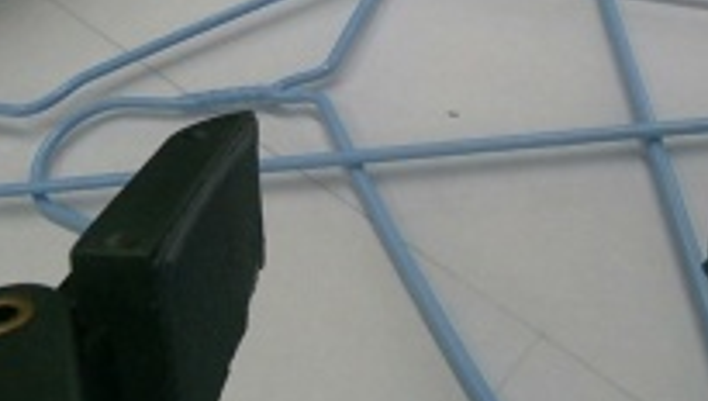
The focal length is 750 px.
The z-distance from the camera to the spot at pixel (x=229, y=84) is 27 cm.
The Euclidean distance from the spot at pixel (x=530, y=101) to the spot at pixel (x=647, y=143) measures 4 cm.
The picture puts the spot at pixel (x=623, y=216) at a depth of 20 cm.
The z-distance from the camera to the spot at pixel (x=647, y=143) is 21 cm.
